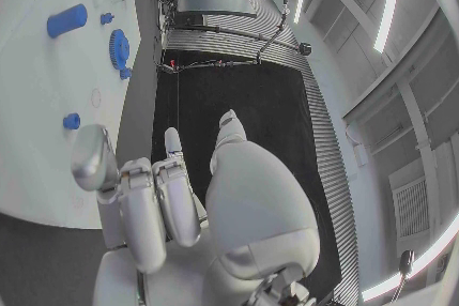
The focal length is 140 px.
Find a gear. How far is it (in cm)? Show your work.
Pixel: (118, 48)
Edges: (119, 29), (119, 70)
Apparent size = 70 - 29 = 41 px
Physical size ≈ 6.3 cm
Depth = focal length * physical size / apparent size = 140 * 6.3 / 41 = 21.5 cm
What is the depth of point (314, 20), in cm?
232.7
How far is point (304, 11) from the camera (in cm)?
242.3
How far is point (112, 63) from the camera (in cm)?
20.9
